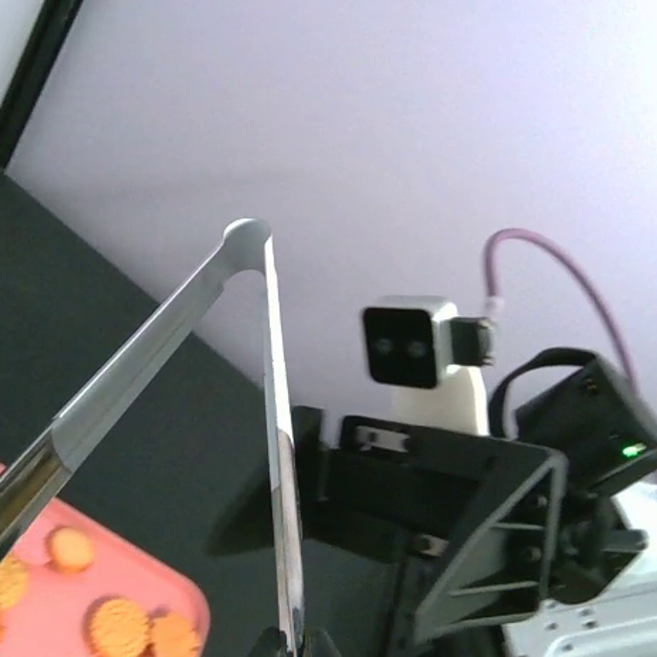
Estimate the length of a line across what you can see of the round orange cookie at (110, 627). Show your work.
Actual size: about 4.9 cm
Edges: (85, 627), (149, 627)
Size in pixels = 149 - 85 = 64 px
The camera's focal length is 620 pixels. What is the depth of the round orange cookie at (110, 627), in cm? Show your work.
Distance = focal length * actual size / size in pixels = 620 * 4.9 / 64 = 47.5 cm
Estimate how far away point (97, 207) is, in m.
0.837
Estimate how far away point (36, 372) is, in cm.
60.6
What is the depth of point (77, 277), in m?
0.739
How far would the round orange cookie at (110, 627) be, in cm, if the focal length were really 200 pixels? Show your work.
Distance = focal length * actual size / size in pixels = 200 * 4.9 / 64 = 15.3 cm
